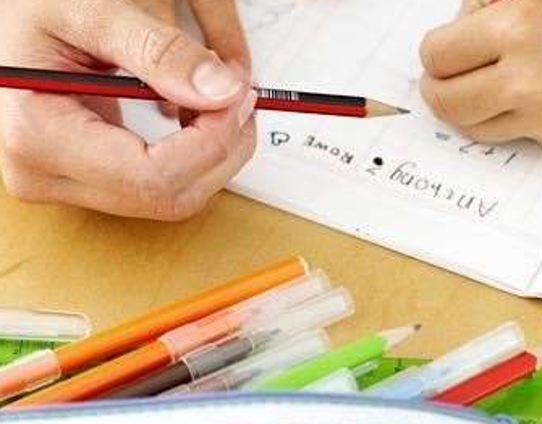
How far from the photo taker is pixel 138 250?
2.43 feet

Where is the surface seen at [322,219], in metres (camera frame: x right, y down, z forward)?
(0.03, 0.00, 0.74)

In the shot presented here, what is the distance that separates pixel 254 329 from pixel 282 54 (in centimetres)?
20

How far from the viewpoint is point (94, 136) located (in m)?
0.70

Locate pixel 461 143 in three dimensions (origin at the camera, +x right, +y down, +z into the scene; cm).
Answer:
(10, -4, 76)

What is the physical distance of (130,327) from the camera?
26.7 inches

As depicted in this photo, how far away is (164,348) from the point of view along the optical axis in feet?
2.18

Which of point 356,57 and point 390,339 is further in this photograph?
point 356,57

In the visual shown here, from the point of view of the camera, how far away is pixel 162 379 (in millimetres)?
654

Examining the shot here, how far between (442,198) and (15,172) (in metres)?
0.21

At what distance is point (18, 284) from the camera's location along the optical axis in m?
0.73

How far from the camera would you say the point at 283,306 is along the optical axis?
69cm

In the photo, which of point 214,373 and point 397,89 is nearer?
point 214,373

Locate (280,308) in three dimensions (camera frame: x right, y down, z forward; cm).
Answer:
(0, 4, 69)

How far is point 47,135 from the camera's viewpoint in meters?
0.71

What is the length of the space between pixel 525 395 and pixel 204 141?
187 mm

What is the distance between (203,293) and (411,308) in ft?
0.33

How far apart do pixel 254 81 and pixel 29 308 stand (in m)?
0.18

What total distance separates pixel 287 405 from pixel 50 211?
0.22 m

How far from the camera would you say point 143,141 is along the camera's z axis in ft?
2.31
